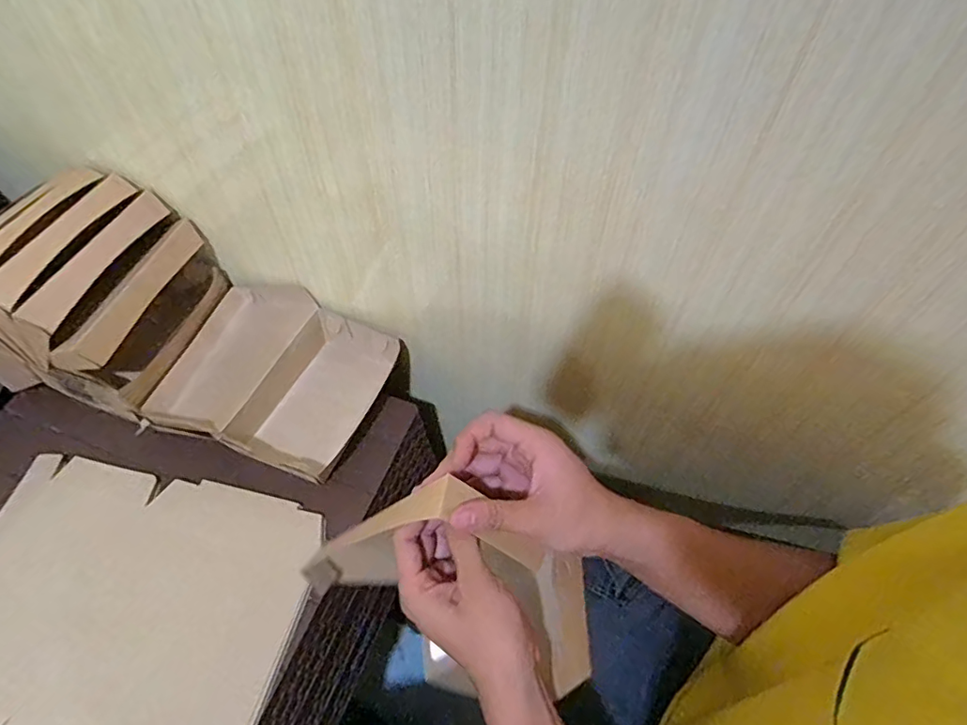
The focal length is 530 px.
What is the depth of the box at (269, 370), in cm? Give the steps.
Opposite edges: (193, 339), (359, 427)
Real size ≈ 21.0 cm
Size in pixels = √((359 - 193)² + (427 - 339)²) = 188 px
Distance = focal length · real size / size in pixels = 530 · 21.0 / 188 = 59.2 cm
